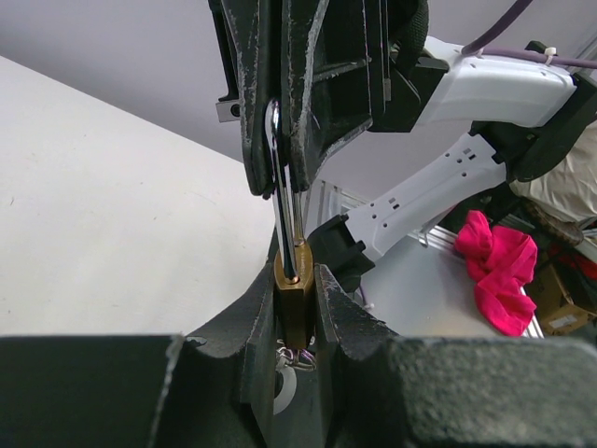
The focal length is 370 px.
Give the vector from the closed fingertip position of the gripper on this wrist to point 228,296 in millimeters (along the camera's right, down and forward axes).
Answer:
(-100, 76, 363)

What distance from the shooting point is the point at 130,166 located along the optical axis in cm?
59.0

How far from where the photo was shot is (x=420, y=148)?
0.73 m

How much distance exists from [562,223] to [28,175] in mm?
2110

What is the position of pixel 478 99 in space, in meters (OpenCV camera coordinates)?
(0.153, -0.112, 0.311)

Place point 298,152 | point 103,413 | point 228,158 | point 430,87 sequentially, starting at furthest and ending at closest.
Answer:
point 228,158, point 430,87, point 298,152, point 103,413

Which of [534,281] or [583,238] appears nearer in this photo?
[583,238]

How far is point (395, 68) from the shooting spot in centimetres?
23.8

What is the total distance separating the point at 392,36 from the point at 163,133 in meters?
0.55

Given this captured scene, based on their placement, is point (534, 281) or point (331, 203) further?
point (534, 281)

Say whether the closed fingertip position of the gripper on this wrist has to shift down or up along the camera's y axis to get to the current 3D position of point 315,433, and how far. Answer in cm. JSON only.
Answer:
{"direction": "down", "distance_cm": 22.7}

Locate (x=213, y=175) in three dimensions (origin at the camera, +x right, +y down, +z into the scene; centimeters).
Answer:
(-15.9, -10.0, 66.5)

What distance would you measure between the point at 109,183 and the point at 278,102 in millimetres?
534

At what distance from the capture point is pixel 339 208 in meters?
0.76

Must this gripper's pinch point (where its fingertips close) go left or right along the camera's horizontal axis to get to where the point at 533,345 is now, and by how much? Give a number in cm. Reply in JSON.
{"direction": "right", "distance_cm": 2.3}

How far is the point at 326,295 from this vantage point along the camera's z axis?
107 millimetres

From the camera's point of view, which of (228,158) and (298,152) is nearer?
(298,152)

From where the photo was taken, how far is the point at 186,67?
66.2 cm

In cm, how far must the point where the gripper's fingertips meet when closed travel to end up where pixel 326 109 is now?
6.4

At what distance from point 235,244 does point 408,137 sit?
15.63 inches

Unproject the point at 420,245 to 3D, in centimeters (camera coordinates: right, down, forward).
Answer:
(26.4, 3.3, 80.8)

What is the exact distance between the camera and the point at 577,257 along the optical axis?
83.82 inches

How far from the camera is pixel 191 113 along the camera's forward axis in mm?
718

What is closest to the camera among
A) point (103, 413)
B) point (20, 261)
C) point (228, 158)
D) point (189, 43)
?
point (103, 413)

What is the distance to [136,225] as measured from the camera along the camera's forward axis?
524 millimetres

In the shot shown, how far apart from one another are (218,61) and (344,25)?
57.9 cm

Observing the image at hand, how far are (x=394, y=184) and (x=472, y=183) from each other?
374 mm
